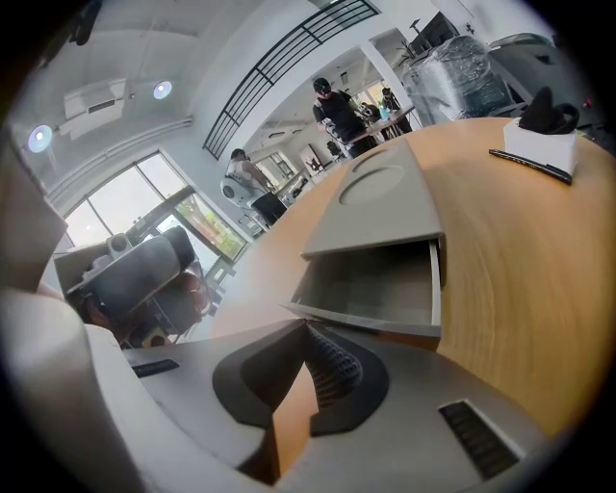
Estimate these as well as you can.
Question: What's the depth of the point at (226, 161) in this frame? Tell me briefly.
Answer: I'd estimate 4.58 m.

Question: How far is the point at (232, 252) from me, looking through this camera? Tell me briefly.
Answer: 4.81 m or so.

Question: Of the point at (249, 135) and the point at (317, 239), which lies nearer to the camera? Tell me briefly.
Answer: That would be the point at (317, 239).

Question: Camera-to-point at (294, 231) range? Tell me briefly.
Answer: The point at (294, 231) sits about 0.43 m away.

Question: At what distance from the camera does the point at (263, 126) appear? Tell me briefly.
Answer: Roughly 3.72 m.

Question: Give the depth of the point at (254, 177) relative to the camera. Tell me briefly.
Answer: 1.91 m or so.

